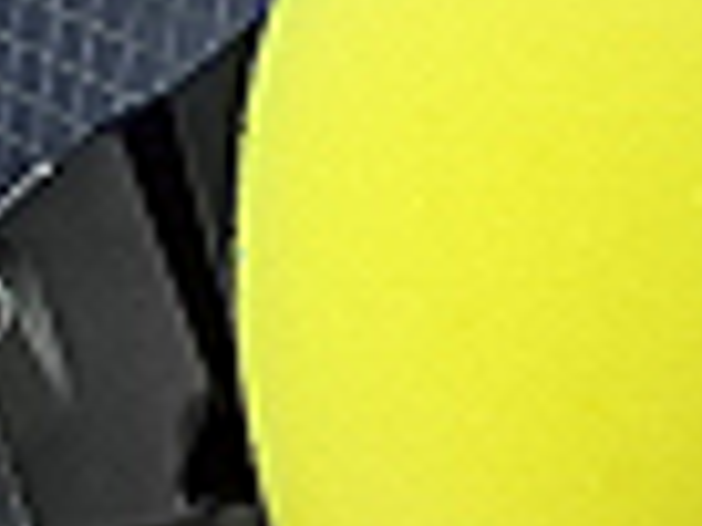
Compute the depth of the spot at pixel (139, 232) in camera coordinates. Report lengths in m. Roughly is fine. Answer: about 0.57 meters
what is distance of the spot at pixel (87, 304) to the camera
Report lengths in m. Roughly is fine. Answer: about 0.61 meters
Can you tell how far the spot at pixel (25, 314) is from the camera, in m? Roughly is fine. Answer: about 0.65 meters
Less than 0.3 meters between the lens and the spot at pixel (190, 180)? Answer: no
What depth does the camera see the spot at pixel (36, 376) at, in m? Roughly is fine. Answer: about 0.66 meters
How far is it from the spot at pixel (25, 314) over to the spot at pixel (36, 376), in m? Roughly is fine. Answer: about 0.04 meters
